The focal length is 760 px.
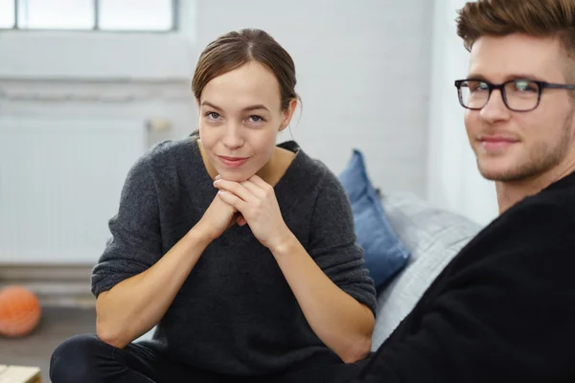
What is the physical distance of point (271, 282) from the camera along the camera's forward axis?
1640mm

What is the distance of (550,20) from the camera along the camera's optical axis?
1003 millimetres

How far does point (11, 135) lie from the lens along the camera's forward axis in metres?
3.34

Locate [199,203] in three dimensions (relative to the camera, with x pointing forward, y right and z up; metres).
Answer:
(1.63, -0.19, -0.03)

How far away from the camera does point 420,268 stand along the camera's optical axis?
75.0 inches

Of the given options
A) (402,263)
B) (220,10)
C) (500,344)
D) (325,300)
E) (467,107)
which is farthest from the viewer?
(220,10)

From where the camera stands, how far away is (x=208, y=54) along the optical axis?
1478mm

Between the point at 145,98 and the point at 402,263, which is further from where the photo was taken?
the point at 145,98

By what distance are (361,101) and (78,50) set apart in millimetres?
1281

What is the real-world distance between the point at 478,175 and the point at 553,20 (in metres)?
1.39

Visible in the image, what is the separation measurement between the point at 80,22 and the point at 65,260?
1126mm

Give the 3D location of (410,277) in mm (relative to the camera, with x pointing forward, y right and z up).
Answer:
(1920, 311, -216)

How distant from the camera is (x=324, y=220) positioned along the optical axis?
1615 mm

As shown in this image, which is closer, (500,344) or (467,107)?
(500,344)

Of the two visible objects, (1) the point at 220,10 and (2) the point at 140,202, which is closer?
(2) the point at 140,202

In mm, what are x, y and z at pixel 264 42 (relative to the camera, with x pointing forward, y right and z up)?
(1487, -46, 291)

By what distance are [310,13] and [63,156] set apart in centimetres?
124

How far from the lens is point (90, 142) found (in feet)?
10.9

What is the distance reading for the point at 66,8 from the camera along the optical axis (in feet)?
11.8

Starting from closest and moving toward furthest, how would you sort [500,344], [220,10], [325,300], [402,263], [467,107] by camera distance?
[500,344] < [467,107] < [325,300] < [402,263] < [220,10]

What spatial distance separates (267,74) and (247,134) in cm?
12

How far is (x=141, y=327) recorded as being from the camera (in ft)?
4.93

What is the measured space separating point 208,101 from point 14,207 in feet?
7.25
